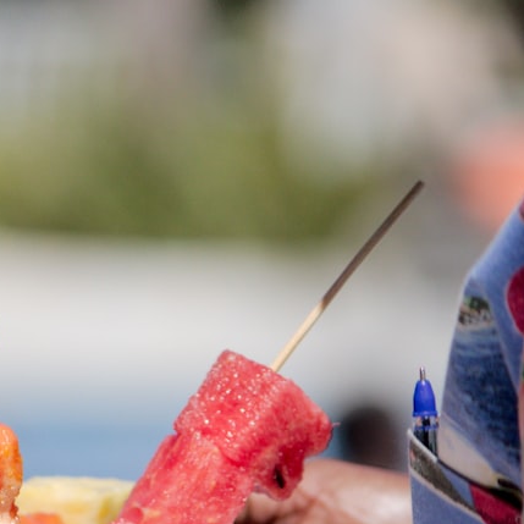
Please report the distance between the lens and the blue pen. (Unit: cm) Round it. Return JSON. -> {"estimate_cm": 61}
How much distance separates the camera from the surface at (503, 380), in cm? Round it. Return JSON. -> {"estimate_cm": 50}
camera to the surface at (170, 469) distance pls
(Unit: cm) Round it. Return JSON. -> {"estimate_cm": 72}
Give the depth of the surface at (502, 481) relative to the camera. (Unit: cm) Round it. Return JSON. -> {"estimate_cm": 51}
